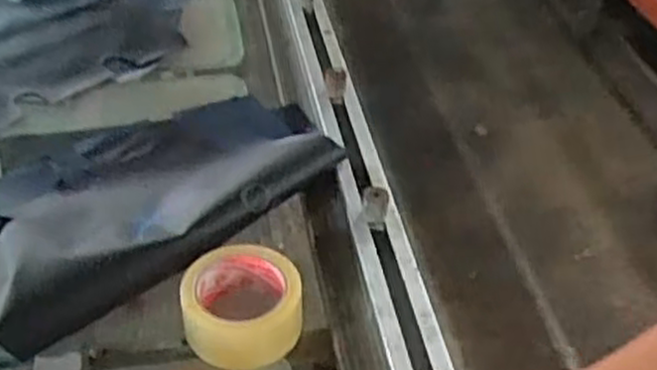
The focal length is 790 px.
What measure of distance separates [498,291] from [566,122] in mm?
482

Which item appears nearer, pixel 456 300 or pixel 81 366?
pixel 81 366

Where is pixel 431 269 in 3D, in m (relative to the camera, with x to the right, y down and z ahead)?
(0.236, 0.194, 1.839)

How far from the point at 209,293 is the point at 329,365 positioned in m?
0.134

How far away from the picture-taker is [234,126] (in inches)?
36.23

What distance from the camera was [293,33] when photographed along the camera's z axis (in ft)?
3.555

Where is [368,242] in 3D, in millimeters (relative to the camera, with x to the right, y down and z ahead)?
(38, 54, 756)

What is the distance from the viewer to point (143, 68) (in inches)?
39.60

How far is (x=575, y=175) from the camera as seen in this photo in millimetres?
1956

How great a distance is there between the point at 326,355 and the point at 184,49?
47.5 cm

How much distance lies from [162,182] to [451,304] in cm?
111.1

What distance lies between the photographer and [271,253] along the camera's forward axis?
71.5 cm

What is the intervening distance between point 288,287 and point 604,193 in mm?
1455

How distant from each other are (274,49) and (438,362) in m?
0.563

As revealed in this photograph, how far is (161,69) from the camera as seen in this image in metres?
1.007

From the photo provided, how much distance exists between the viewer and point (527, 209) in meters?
1.941

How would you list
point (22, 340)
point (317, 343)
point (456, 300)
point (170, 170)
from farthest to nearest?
point (456, 300) > point (170, 170) > point (317, 343) > point (22, 340)

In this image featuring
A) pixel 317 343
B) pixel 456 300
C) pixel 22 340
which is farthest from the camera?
pixel 456 300

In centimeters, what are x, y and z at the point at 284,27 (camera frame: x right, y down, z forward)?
(-6.2, -22.0, 109.9)

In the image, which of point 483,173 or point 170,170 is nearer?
point 170,170

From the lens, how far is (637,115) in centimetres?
199.4

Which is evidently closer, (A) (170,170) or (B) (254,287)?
(B) (254,287)

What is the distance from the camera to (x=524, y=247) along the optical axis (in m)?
1.927
